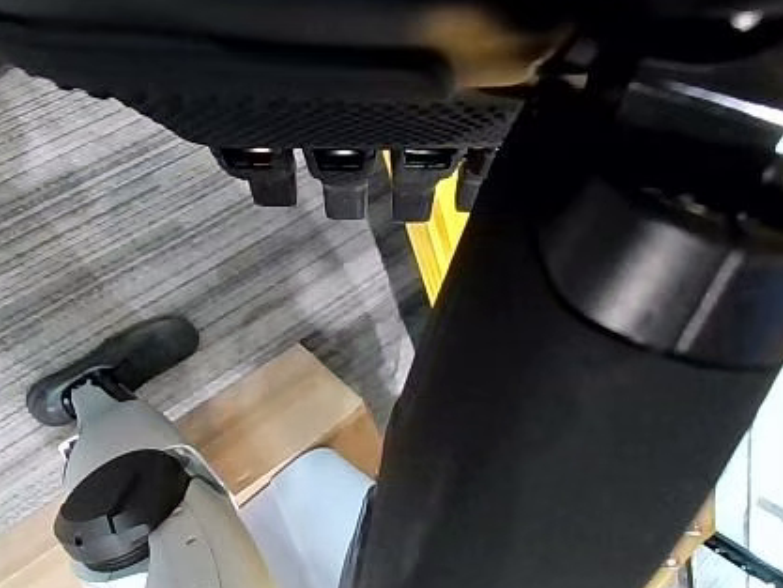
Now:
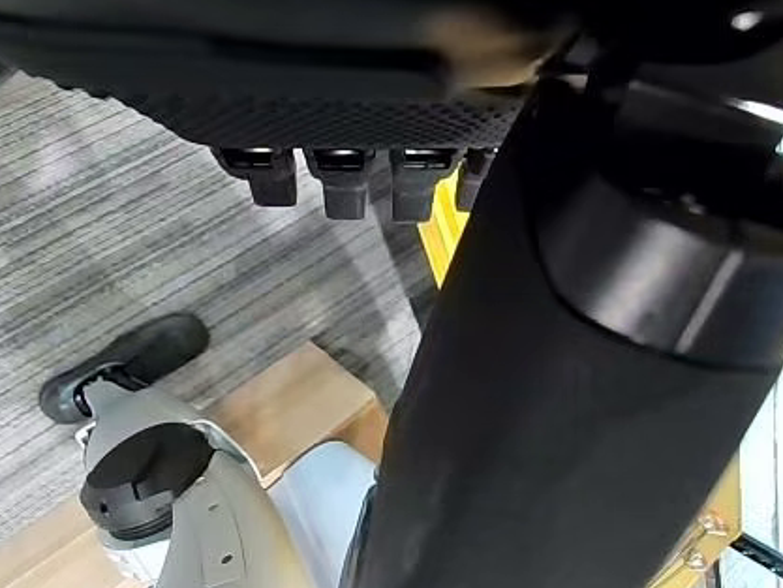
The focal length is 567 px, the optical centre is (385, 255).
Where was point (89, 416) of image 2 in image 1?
[75, 421]
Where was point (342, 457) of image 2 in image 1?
[330, 464]
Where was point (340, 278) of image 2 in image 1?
[331, 281]
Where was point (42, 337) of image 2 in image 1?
[30, 338]
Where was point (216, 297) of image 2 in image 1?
[206, 300]
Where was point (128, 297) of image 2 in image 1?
[117, 300]
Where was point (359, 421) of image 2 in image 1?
[347, 428]
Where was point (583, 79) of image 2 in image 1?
on the gripper
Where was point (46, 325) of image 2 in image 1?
[33, 327]
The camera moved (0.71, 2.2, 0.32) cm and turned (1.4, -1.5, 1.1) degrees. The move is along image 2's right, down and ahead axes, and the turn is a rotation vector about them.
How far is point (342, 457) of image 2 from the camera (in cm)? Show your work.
In image 1: (330, 464)
Lens distortion: small
With the camera's turn undone = (330, 464) rotated by (-1.4, 1.5, -1.1) degrees = (349, 480)
Disparity in y = 480 - 457 = 23 px
Pixels from centre = 480 - 255 = 225 px
Depth = (focal length * move down - pixels from centre * move ahead) / disparity = (567 * 2.2 - 225 * 0.32) / 23 = (1247.4 - 72) / 23 = 1175.4 / 23 = 51.1 cm
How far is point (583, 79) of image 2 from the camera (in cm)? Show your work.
In image 1: it moves with the camera, so can't triangulate
Estimated depth: about 5.9 cm
